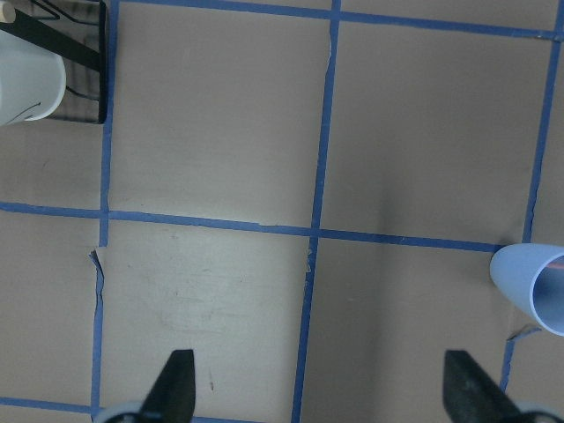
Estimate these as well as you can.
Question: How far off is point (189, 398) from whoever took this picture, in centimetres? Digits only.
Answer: 13.9

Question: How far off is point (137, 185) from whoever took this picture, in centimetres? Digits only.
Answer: 46.5

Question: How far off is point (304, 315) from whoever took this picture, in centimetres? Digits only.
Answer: 47.8

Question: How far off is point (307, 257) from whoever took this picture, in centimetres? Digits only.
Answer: 47.1

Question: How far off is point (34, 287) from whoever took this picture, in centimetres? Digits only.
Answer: 47.7

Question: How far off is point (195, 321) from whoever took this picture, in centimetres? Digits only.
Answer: 48.0

